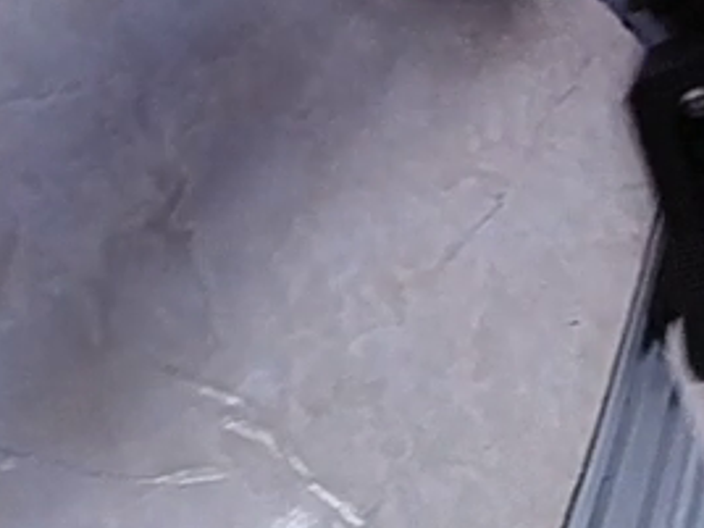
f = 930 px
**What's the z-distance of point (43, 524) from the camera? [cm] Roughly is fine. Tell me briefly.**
I'd say 26 cm.

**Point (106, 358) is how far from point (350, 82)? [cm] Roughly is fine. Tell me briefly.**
Best guess: 19 cm.

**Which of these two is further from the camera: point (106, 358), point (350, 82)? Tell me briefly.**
Point (350, 82) is further.

